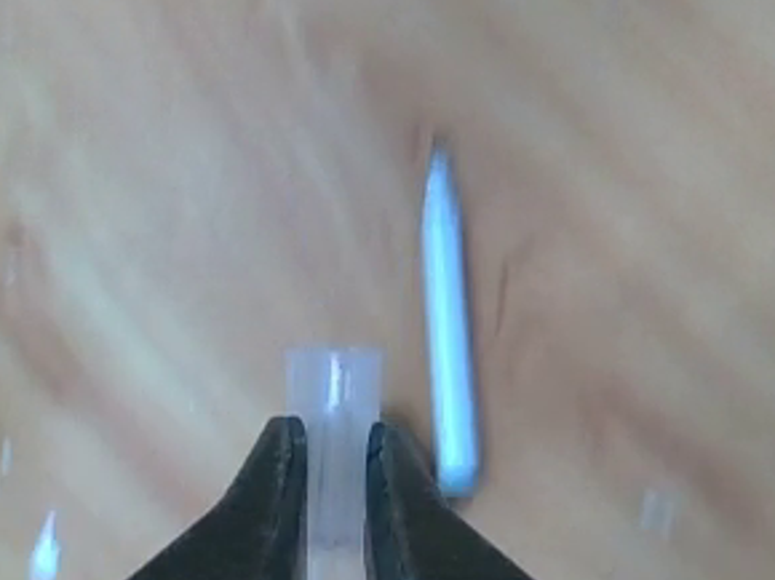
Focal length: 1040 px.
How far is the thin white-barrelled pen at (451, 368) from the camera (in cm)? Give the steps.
Actual size ≈ 8.6 cm
Endpoints: (435, 148), (461, 494)
Size in the image = √((461 - 435)² + (494 - 148)²) = 347 px
Depth = focal length · actual size / size in the image = 1040 · 8.6 / 347 = 25.8 cm
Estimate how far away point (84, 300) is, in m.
0.273
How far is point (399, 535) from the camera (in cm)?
10.0
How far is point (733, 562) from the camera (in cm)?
25.6
